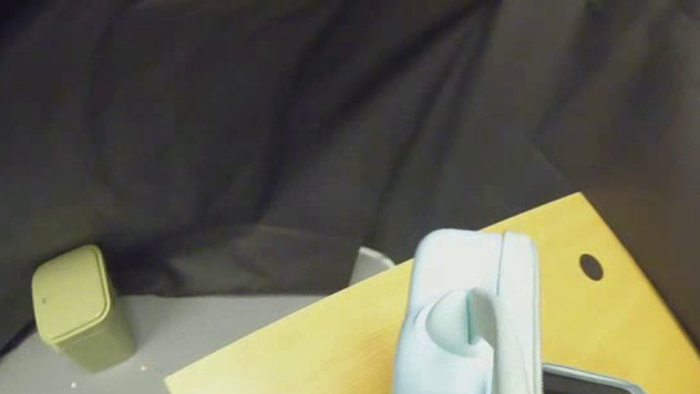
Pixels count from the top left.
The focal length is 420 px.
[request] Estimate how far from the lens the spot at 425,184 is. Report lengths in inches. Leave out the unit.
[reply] 42.2
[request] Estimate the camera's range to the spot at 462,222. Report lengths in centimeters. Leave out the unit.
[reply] 103.4
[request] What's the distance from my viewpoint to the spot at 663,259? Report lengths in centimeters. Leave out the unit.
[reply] 57.0
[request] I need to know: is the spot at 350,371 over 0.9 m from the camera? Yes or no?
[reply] No.
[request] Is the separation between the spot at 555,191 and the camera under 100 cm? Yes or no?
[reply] Yes.
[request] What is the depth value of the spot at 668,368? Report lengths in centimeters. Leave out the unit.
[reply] 46.9
